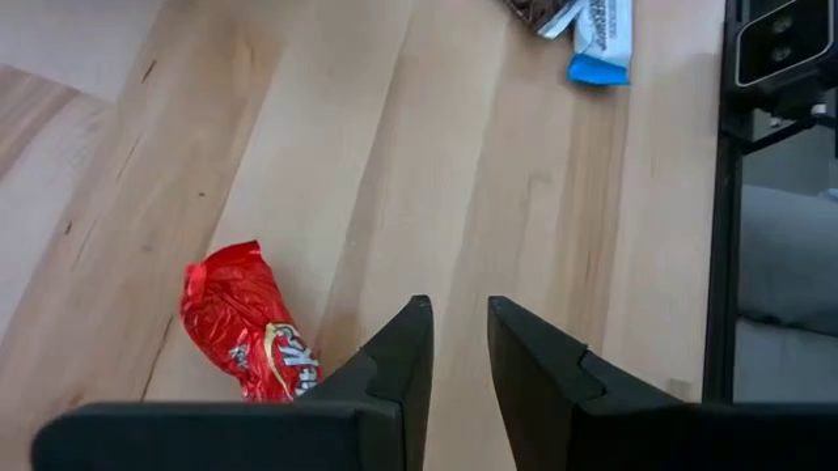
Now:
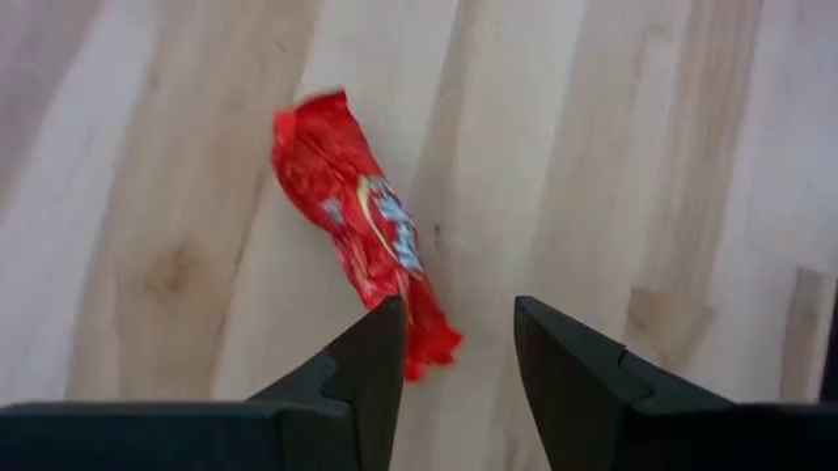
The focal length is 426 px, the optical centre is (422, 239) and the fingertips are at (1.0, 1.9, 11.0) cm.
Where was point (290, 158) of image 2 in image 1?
[198, 309]
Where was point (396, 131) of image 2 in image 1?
[306, 271]
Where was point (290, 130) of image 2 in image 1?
[200, 282]
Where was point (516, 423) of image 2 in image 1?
out of view
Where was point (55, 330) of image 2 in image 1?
out of view
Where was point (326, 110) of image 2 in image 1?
[238, 260]
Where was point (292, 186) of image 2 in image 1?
[200, 334]
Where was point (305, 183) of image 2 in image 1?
[213, 331]
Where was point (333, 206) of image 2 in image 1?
[239, 351]
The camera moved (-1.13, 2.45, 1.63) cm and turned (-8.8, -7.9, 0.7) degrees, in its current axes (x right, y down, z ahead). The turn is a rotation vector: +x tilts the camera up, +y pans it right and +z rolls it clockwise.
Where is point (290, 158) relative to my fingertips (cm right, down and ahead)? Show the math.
Match in image 1: (198, 309)
Lens distortion: small
Without the rotation = (198, 309) rotated by (8.8, 7.9, -0.7) degrees = (271, 243)
Parallax in y = 243 - 158 = 85 px
Pixels from centre = 243 - 239 = 4 px
Depth = (focal length × move down - pixels from centre × move ahead) / parallax = (426 × 2.45 - 4 × 1.63) / 85 = (1043.7 - 6.52) / 85 = 1037.18 / 85 = 12.2 cm
Right of the camera = (x - centre x) × depth / focal length = (290 - 422) × 12.2 / 426 = -3.8 cm
Down from the camera = (y - centre y) × depth / focal length = (158 - 239) × 12.2 / 426 = -2.3 cm
Offset = (right, down, depth) - fingertips = (-3.8, -2.3, 12.2) - (1.0, 1.9, 11.0) = (-4.8, -4.2, 1.2) cm
Would the fingertips close on that exact spot? no
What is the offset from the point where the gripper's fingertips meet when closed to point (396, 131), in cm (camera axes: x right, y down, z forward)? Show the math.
Match in image 1: (306, 271)
Lens distortion: small
Without the rotation = (306, 271) rotated by (8.8, 7.9, -0.7) degrees = (367, 206)
Parallax in y = 206 - 131 = 75 px
Pixels from centre = 206 - 239 = -33 px
Depth = (focal length × move down - pixels from centre × move ahead) / parallax = (426 × 2.45 - (-33) × 1.63) / 75 = (1043.7 - (-53.79)) / 75 = 1097.49 / 75 = 14.6 cm
Right of the camera = (x - centre x) × depth / focal length = (396 - 422) × 14.6 / 426 = -0.9 cm
Down from the camera = (y - centre y) × depth / focal length = (131 - 239) × 14.6 / 426 = -3.7 cm
Offset = (right, down, depth) - fingertips = (-0.9, -3.7, 14.6) - (1.0, 1.9, 11.0) = (-1.9, -5.6, 3.6) cm
Would the fingertips close on that exact spot? no
